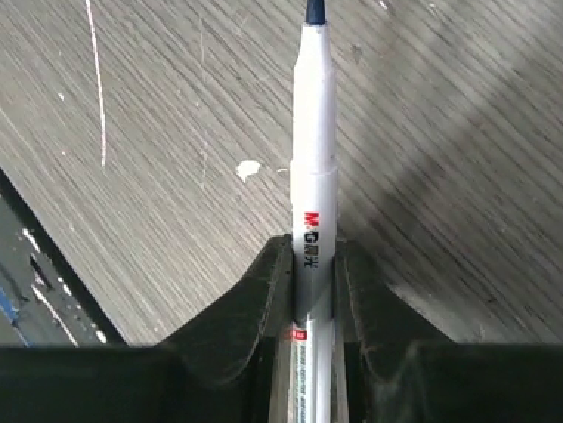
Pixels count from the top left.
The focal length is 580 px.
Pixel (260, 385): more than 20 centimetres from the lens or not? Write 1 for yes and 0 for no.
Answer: 0
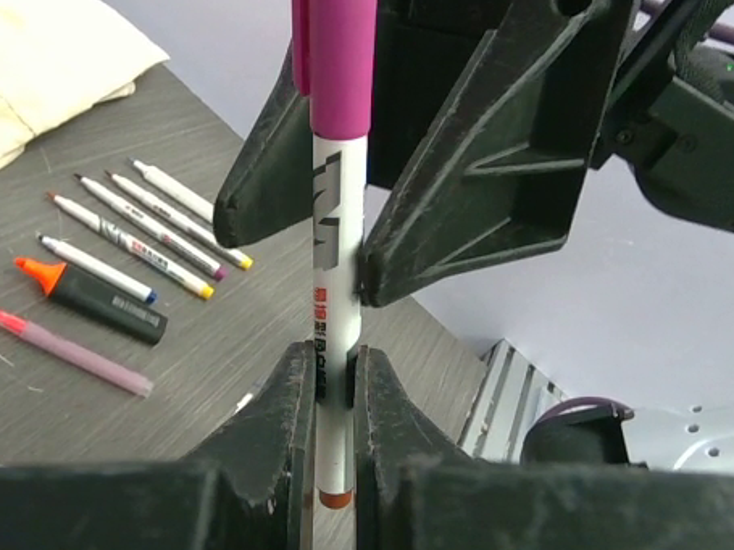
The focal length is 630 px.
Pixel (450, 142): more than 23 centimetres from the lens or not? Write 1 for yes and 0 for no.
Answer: 0
